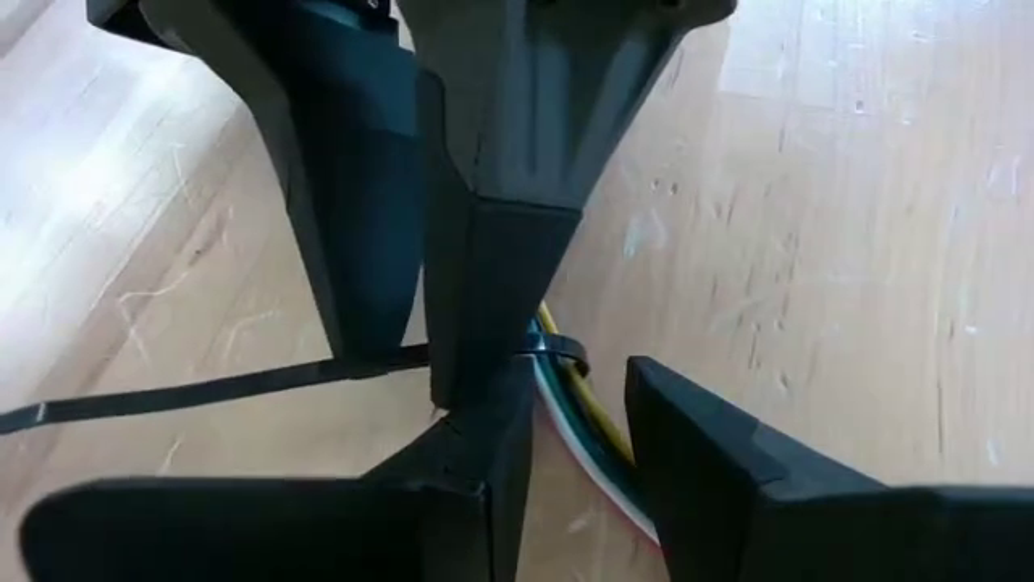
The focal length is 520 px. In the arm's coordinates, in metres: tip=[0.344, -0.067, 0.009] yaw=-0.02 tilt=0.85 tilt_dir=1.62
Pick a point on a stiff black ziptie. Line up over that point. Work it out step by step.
Stiff black ziptie: pixel (252, 382)
Where the gripper would land: (569, 387)
Offset right in the image ≈ -0.074 m
Offset up in the image ≈ 0.005 m
Image right, in the arm's axes = (cos(yaw), sin(yaw)) = (cos(-0.02), sin(-0.02)) = (1.000, -0.020)
Image up, in the arm's axes = (-sin(yaw), cos(yaw)) = (0.020, 1.000)
Move = offset right × image right + offset up × image up = -0.074 × (1.000, -0.020) + 0.005 × (0.020, 1.000) = (-0.074, 0.006) m
New position = tip + move = (0.344, -0.067) + (-0.074, 0.006) = (0.270, -0.061) m
Length of the move = √((-0.074)² + 0.006²) = 0.074 m
Lined up before the move (within 0.02 m)? 0.074 ≥ 0.02, so no
